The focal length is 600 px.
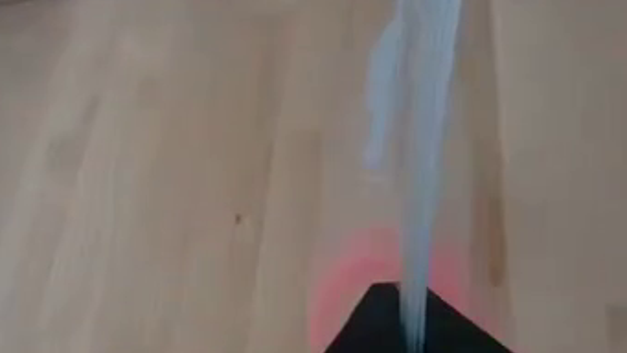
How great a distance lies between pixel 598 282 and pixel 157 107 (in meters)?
0.281

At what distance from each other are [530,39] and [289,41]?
0.490 ft

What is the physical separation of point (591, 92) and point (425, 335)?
28.1 cm

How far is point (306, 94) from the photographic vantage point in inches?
14.46

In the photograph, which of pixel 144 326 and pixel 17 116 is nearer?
pixel 144 326

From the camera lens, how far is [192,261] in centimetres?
33.0

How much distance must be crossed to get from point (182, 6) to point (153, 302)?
8.67 inches

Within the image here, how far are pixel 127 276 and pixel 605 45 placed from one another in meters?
0.299

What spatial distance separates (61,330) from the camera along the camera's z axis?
0.330m

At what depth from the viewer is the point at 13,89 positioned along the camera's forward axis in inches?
17.31

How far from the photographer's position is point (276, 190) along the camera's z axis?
339mm

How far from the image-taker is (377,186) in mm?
323

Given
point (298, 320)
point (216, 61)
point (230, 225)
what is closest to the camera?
point (298, 320)

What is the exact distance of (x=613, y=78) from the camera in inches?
12.55

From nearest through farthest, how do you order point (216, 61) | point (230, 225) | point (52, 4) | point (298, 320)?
point (298, 320) → point (230, 225) → point (216, 61) → point (52, 4)

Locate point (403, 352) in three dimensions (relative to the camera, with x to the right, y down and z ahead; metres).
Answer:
(0.012, 0.023, 0.077)

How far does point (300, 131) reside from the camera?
0.355 meters

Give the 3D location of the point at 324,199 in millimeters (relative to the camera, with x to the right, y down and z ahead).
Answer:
(6, 13, 328)

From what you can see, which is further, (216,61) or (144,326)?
(216,61)

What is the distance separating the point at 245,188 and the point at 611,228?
0.195 meters

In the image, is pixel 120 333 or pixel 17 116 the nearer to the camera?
pixel 120 333

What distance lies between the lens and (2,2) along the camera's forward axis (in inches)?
19.43

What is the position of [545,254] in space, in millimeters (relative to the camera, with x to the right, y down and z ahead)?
(112, 38, 281)
